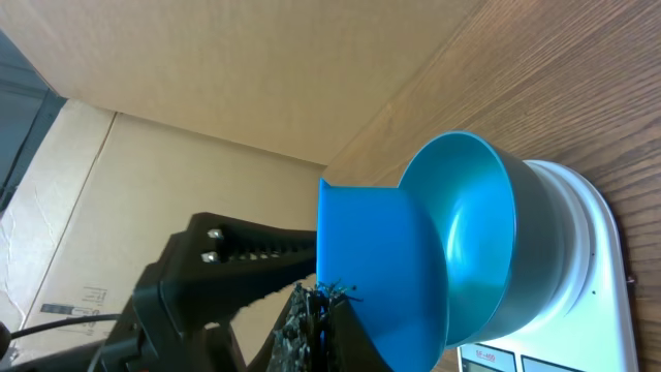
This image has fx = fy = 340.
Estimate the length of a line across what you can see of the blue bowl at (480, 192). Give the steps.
True size ≈ 14.3 cm
Edge pixels: (456, 132), (517, 328)
Size in the image = √((517 - 456)² + (328 - 132)²) = 205 px
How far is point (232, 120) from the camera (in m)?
0.840
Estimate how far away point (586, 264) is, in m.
0.218
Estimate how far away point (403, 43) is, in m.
0.535
